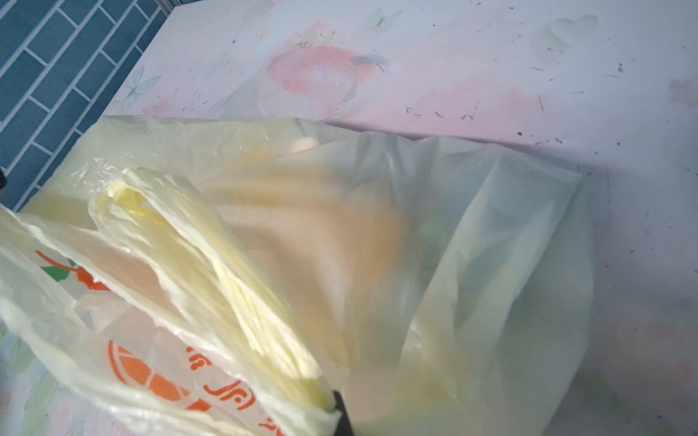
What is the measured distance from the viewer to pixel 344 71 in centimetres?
38.0

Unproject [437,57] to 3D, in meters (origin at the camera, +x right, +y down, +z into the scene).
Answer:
(0.090, -0.154, 0.340)

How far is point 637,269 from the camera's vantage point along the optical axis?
208 millimetres

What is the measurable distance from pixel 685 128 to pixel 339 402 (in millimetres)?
292

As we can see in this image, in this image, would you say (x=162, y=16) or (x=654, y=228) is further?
(x=162, y=16)

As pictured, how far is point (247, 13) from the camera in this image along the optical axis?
20.80 inches

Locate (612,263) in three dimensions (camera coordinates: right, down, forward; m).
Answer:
(0.164, 0.027, 0.213)

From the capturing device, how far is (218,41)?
524mm

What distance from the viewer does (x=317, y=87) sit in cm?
38.5

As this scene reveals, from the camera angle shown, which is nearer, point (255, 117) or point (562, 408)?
point (562, 408)

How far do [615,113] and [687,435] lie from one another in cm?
19.6

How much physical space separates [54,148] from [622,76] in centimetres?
83.3

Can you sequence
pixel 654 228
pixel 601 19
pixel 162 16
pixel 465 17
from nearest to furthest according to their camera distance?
pixel 654 228, pixel 601 19, pixel 465 17, pixel 162 16

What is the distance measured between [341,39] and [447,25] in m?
0.129

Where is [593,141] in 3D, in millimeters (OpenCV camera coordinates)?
(178, -53, 251)

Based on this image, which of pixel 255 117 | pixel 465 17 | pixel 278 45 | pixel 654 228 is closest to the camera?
pixel 654 228

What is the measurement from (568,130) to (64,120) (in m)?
0.794

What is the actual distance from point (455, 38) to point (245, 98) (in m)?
0.266

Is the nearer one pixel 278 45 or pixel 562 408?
pixel 562 408

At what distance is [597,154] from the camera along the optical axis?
0.246 metres

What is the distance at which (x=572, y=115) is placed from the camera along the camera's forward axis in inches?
10.45

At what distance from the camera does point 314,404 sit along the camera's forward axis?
0.081 m

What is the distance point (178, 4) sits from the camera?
0.694 metres
